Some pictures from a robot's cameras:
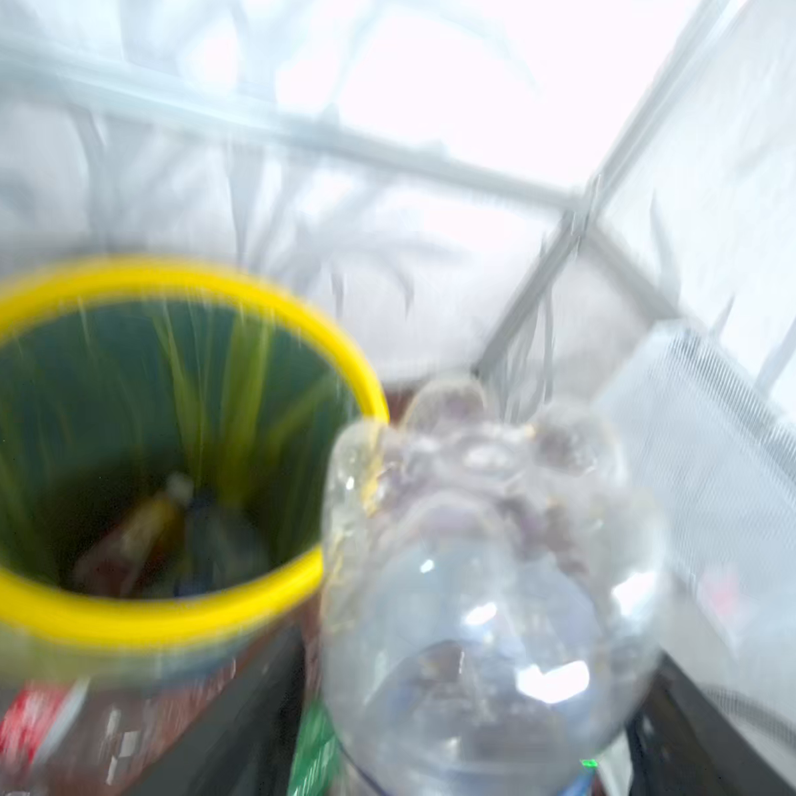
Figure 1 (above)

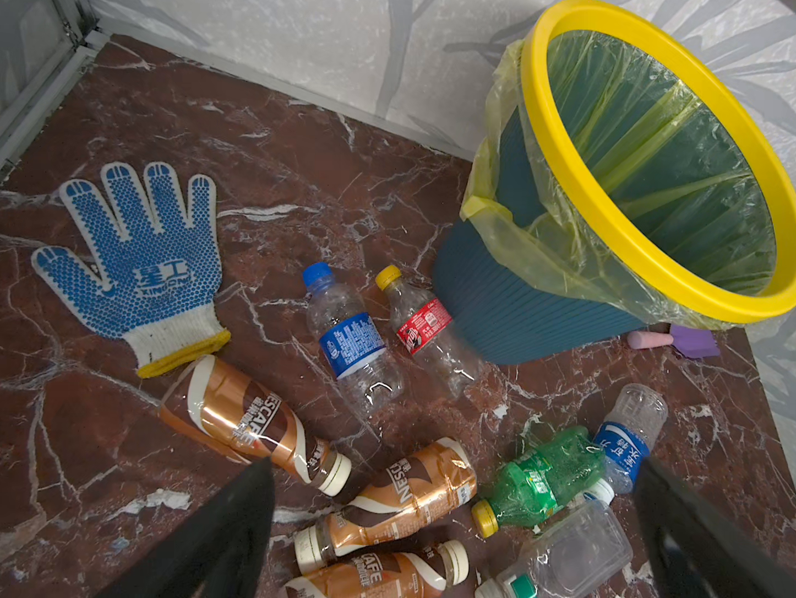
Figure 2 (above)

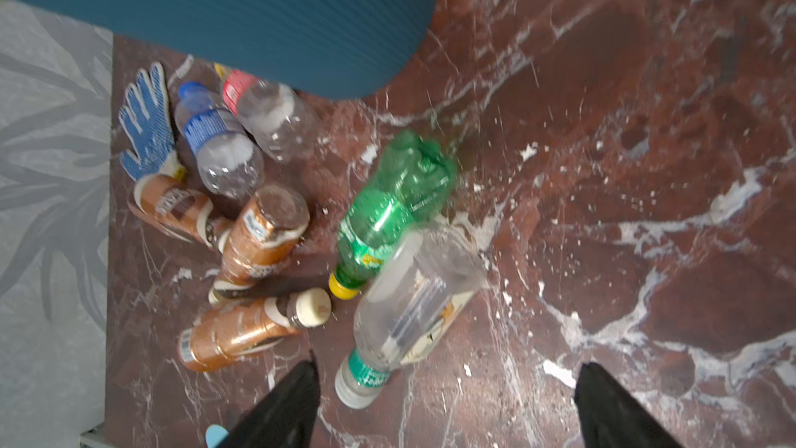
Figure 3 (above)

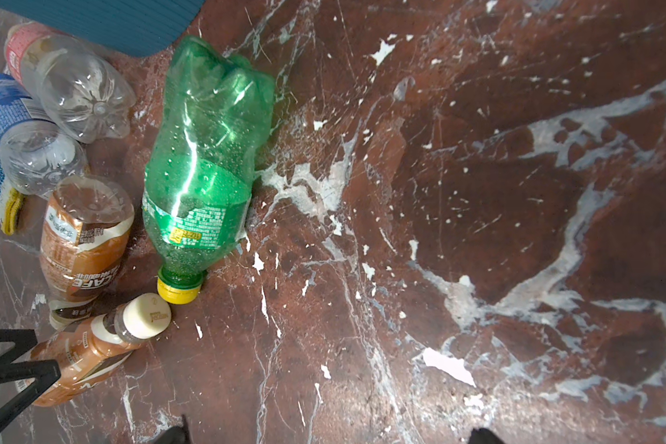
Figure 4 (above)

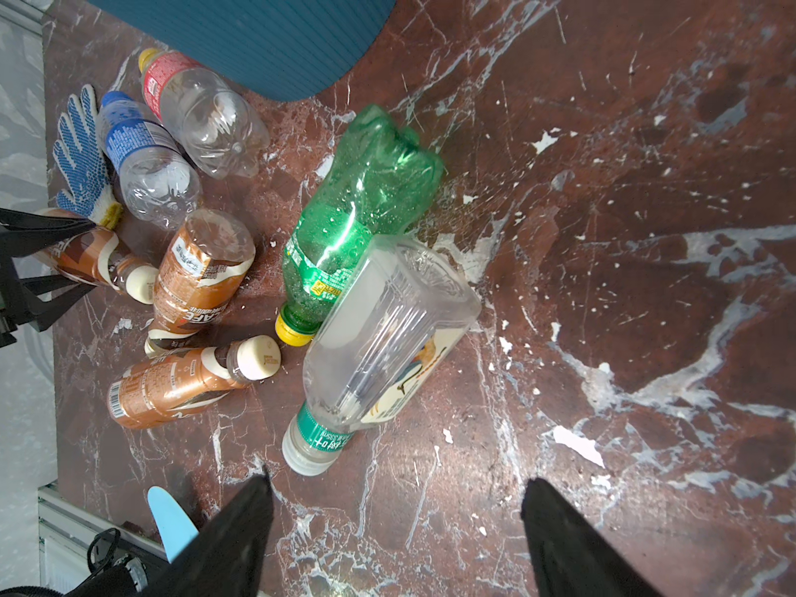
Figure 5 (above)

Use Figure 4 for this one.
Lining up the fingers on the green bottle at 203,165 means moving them 62 mm left and 50 mm up.
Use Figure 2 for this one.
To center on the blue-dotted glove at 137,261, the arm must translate left.
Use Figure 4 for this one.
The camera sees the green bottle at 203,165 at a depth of 173 mm.
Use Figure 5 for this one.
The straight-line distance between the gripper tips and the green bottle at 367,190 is 133 mm.
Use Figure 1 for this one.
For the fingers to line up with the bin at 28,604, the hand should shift 197 mm left.
